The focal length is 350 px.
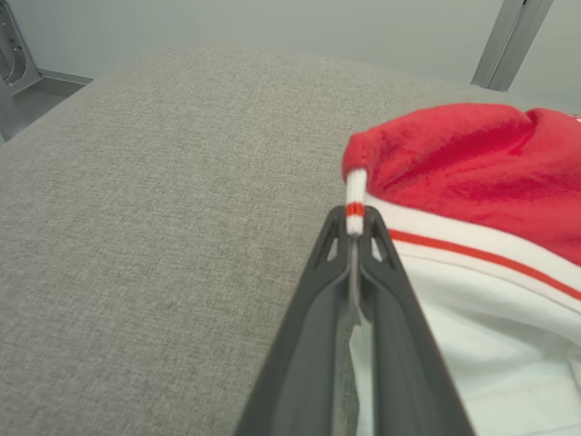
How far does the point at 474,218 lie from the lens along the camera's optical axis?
0.122 meters

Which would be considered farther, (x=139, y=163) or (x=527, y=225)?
(x=139, y=163)

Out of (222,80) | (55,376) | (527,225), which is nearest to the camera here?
(527,225)

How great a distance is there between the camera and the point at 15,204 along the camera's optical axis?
207 mm

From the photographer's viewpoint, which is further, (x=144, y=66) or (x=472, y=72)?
(x=472, y=72)

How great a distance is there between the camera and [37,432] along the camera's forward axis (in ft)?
0.437

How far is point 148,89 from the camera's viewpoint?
28.8cm

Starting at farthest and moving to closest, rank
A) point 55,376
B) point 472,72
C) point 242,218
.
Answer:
point 472,72 > point 242,218 > point 55,376

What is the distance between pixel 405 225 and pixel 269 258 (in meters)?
0.076

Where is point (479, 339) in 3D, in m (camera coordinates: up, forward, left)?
(-0.044, 0.119, -0.068)

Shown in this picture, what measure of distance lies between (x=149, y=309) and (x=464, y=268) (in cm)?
13.0

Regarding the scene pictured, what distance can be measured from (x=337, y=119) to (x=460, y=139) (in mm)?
137

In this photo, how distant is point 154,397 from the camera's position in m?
0.138

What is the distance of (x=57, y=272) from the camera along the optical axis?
0.174m

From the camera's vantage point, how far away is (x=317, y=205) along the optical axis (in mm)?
196

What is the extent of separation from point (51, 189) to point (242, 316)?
139 mm

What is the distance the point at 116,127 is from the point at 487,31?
0.587m

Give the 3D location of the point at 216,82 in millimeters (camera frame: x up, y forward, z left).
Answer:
(112, 292, 60)

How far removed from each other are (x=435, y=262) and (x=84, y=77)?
947mm

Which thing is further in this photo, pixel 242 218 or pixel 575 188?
pixel 242 218

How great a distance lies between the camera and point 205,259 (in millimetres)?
175

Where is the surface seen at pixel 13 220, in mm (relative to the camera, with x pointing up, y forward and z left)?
(-1, 198, 143)

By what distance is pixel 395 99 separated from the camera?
0.281 metres
